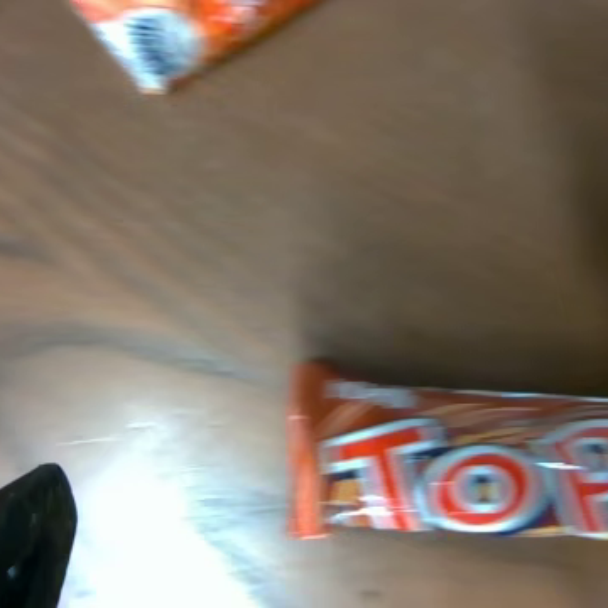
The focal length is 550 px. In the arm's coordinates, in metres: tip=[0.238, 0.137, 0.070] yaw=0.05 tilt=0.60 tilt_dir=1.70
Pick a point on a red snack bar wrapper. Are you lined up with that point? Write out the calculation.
Red snack bar wrapper: at (416, 458)
Where the gripper would land, going straight down: (346, 460)
Error right in the image ≈ 0.020 m
Error up in the image ≈ 0.001 m
Image right, in the arm's axes = (cos(yaw), sin(yaw)) = (cos(0.05), sin(0.05)) = (0.999, 0.050)
Image up, in the arm's axes = (-sin(yaw), cos(yaw)) = (-0.050, 0.999)
Move = error right * image right + error up * image up = 0.020 * (0.999, 0.050) + 0.001 * (-0.050, 0.999) = (0.020, 0.002) m
Goal = tip + move = (0.238, 0.137) + (0.020, 0.002) = (0.258, 0.139) m
Distance to move = sqrt(0.020^2 + 0.002^2) = 0.02010 m
Lined up (within 0.02 m)? 0.02010 >= 0.02, so no
